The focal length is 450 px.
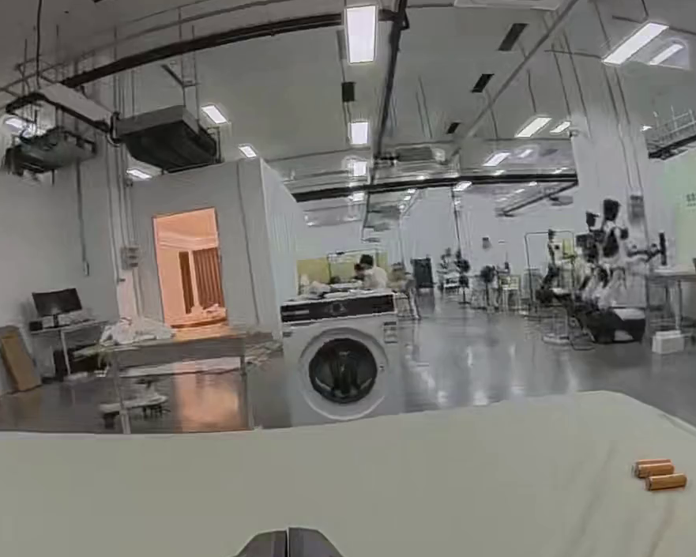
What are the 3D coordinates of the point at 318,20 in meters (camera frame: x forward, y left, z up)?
(4.517, 0.252, 2.871)

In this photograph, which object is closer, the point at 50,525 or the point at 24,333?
the point at 50,525

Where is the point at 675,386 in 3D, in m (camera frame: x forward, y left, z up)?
(2.758, -2.488, -0.706)

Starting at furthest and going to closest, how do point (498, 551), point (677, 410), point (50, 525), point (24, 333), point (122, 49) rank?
point (122, 49) → point (24, 333) → point (677, 410) → point (50, 525) → point (498, 551)

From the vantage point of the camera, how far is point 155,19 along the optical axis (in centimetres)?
585.0

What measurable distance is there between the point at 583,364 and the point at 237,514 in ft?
12.967

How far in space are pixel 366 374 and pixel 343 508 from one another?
1.661m

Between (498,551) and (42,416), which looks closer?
(498,551)

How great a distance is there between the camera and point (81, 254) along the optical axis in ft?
21.110

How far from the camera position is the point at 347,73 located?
888.5cm

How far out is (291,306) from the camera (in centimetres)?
227.4

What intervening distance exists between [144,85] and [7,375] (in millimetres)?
5826

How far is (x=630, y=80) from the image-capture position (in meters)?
6.401

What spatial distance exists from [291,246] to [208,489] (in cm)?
793.3

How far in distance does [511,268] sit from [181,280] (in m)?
6.190

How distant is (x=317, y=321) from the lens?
7.384 feet

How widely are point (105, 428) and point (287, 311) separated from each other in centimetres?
203.0

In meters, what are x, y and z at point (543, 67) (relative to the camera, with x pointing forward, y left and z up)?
(7.501, -3.698, 4.015)

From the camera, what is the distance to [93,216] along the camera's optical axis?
6476 mm

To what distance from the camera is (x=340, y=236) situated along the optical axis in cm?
879.6

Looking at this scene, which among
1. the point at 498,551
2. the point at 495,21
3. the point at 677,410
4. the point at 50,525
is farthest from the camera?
the point at 495,21

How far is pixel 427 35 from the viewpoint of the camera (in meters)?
7.644

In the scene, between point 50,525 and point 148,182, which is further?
point 148,182
